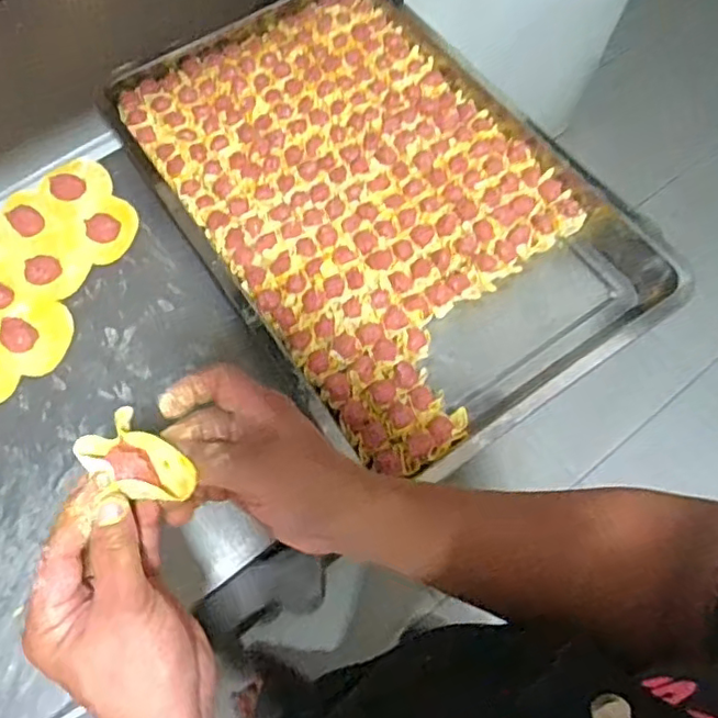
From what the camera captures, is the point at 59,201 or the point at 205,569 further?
the point at 59,201

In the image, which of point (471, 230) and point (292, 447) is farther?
point (471, 230)

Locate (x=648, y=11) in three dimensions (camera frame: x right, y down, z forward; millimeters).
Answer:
(680, -821, 1500)

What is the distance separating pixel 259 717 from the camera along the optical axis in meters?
1.19

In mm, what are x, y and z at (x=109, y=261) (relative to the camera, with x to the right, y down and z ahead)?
(-273, -106, 671)

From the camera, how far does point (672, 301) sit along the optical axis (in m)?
0.65

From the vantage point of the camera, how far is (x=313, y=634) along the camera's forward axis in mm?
1285

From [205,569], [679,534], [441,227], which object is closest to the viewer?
[679,534]

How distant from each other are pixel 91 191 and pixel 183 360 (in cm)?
23.8

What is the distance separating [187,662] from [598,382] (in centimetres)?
158.3

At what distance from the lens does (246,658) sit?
121.1 cm

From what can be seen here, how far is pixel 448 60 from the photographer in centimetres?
75.4

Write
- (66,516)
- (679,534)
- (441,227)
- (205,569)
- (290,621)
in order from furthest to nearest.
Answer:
(290,621), (441,227), (205,569), (679,534), (66,516)

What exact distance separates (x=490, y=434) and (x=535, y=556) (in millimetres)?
190

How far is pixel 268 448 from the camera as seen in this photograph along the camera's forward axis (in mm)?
381

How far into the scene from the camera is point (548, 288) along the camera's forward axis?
0.69m

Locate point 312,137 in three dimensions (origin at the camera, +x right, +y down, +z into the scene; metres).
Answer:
(-0.053, -0.252, 0.705)

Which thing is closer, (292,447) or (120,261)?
(292,447)

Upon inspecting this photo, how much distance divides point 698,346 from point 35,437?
1.46 metres

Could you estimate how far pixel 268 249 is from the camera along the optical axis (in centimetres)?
64.9

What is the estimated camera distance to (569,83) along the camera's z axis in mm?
1508

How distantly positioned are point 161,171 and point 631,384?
140.4 centimetres

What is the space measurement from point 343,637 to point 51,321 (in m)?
0.94
